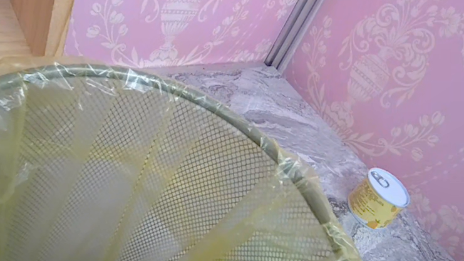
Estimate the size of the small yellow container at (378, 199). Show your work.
Real size ≈ 9.0 cm
Edges: (359, 218), (396, 178)
Size in pixels = √((396 - 359)² + (218 - 178)²) = 54 px
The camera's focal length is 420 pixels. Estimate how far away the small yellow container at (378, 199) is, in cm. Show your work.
Depth = focal length × real size / size in pixels = 420 × 9.0 / 54 = 70.0 cm
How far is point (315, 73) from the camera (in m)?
0.96
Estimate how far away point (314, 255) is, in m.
0.24
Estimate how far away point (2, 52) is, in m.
0.33
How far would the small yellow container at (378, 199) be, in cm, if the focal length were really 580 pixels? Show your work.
Depth = focal length × real size / size in pixels = 580 × 9.0 / 54 = 96.7 cm
